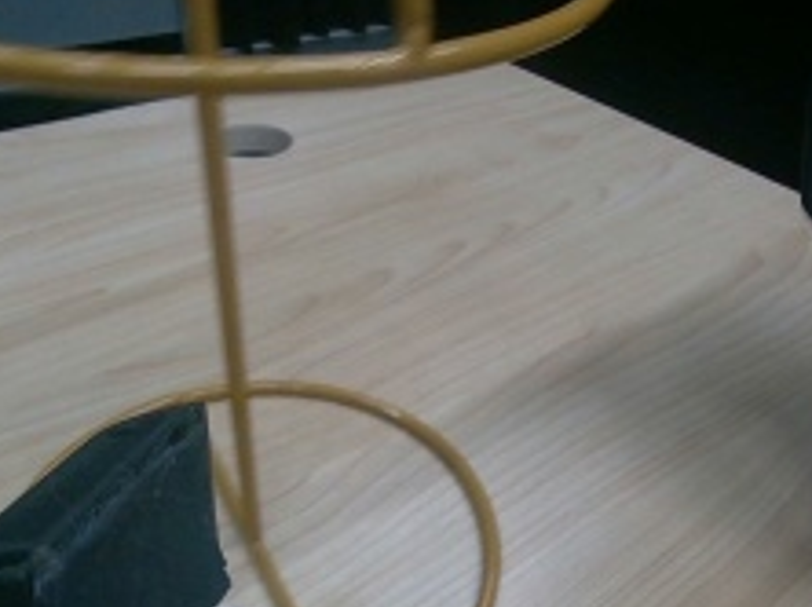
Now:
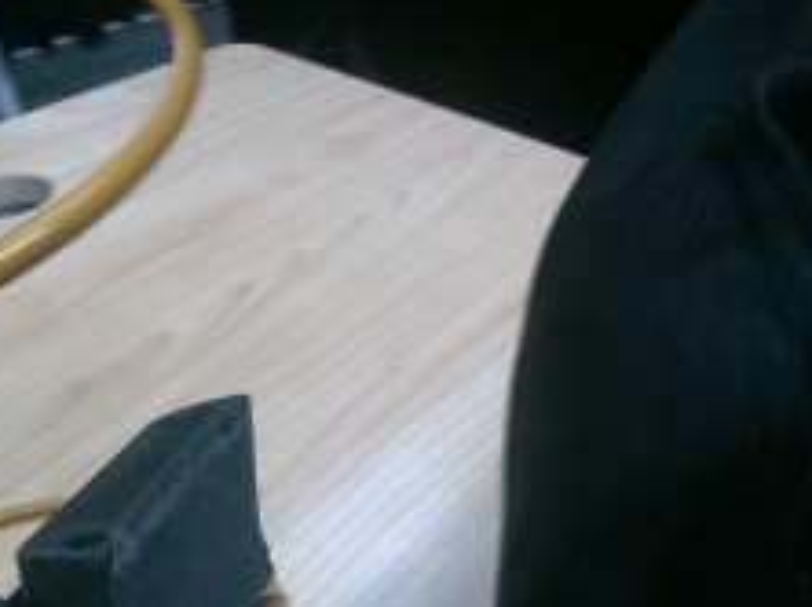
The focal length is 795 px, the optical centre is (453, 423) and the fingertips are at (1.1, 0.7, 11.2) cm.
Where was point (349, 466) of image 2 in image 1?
[547, 402]
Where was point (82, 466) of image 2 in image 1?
[313, 361]
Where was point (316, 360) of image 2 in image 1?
[521, 311]
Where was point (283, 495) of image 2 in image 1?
[487, 415]
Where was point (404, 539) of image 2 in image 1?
[595, 470]
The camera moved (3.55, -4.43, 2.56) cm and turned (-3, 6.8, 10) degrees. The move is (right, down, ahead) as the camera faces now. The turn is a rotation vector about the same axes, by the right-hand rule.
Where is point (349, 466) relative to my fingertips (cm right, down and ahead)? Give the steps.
Same point in image 1: (547, 402)
Lens distortion: small
Without the rotation = (547, 402) rotated by (3, -6.8, -10) degrees = (444, 353)
Shift in y = 353 − 466 = -113 px
Pixels from centre = 353 − 423 = -70 px
Depth = (focal length × move down − pixels from centre × move ahead) ÷ shift = (795 × (-4.43) − (-70) × 2.56) ÷ (-113) = (-3521.85 − (-179.2)) ÷ (-113) = -3342.65 ÷ (-113) = 29.6 cm
Right of the camera = (x − centre x) × depth ÷ focal length = (349 − 453) × 29.6 ÷ 795 = -3.9 cm
Down from the camera = (y − centre y) × depth ÷ focal length = (466 − 423) × 29.6 ÷ 795 = 1.6 cm
From the fingertips = (right, down, depth) − fingertips = (-3.9, 1.6, 29.6) − (1.1, 0.7, 11.2) = (-5.0, 0.9, 18.4) cm
Between the fingers? no
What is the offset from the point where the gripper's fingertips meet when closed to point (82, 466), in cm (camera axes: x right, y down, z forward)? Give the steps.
Same point in image 1: (313, 361)
Lens distortion: small
Without the rotation = (313, 361) rotated by (3, -6.8, -10) degrees = (200, 351)
Shift in x = 200 − 82 = 118 px
Pixels from centre = 200 − 453 = -253 px
Depth = (focal length × move right − pixels from centre × move ahead) ÷ shift = (795 × 3.55 − (-253) × 2.56) ÷ 118 = (2822.25 − (-647.68)) ÷ 118 = 3469.93 ÷ 118 = 29.4 cm
Right of the camera = (x − centre x) × depth ÷ focal length = (82 − 453) × 29.4 ÷ 795 = -13.7 cm
Down from the camera = (y − centre y) × depth ÷ focal length = (466 − 423) × 29.4 ÷ 795 = 1.6 cm
From the fingertips = (right, down, depth) − fingertips = (-13.7, 1.6, 29.4) − (1.1, 0.7, 11.2) = (-14.8, 0.9, 18.2) cm
Between the fingers? no
